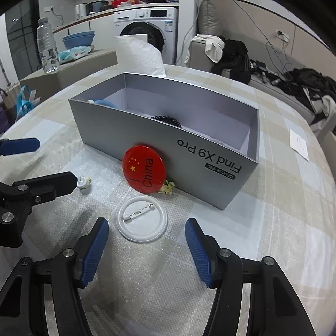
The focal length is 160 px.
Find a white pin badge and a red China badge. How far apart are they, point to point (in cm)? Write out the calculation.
White pin badge: pixel (142, 218), depth ≈ 12.8 cm
Red China badge: pixel (143, 168), depth ≈ 13.1 cm
Difference across the image ≈ 4.1 cm
Depth difference = 13.1 − 12.8 = 0.3 cm
Distance = √(difference across the image² + depth difference²) = √(4.1² + 0.3²) = 4.1 cm
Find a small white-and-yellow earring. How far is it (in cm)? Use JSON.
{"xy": [84, 181], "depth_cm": 14.0}
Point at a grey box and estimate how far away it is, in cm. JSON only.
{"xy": [195, 165], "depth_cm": 11.3}
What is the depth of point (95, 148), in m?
0.18
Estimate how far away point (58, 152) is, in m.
0.18
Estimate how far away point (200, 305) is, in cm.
8.4
